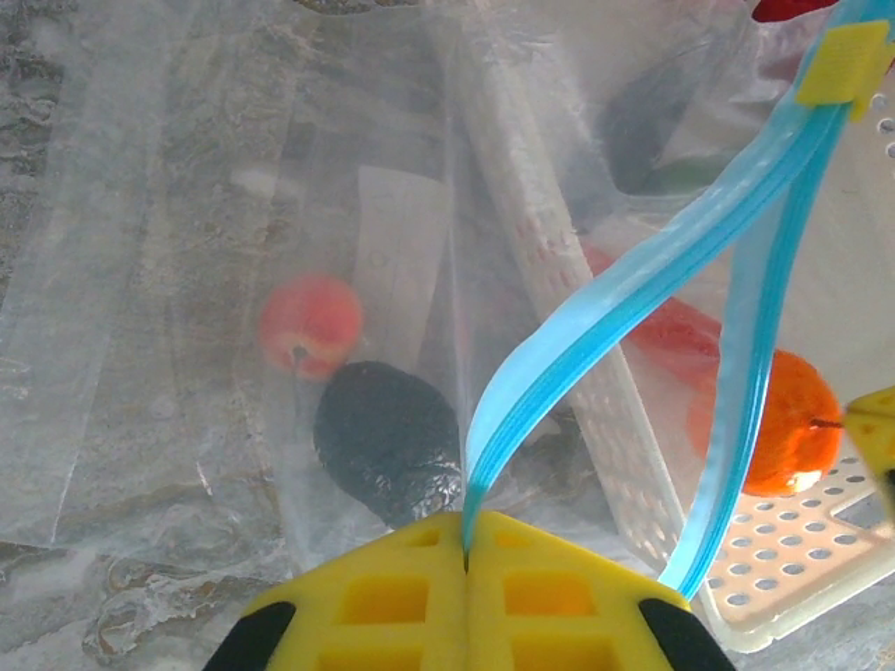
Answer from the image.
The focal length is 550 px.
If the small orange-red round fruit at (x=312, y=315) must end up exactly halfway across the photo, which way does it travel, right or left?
Right
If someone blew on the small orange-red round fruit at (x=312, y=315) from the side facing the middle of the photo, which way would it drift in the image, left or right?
Left
